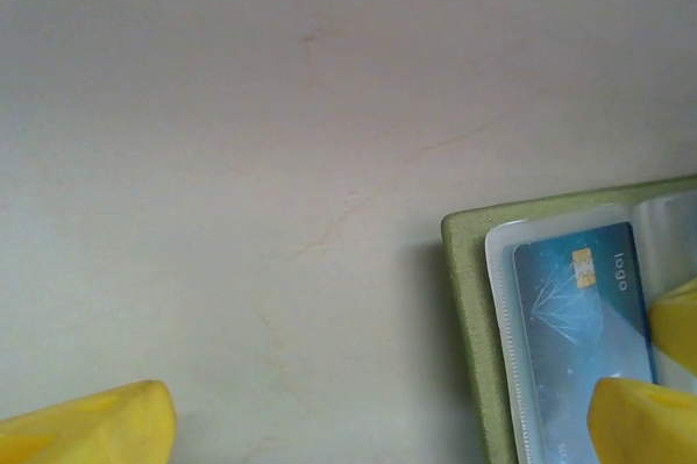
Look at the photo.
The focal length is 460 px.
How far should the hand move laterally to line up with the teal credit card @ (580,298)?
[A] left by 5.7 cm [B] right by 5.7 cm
B
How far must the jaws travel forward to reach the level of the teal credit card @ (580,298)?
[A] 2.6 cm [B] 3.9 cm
B
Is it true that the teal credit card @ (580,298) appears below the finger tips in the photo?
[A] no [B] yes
A
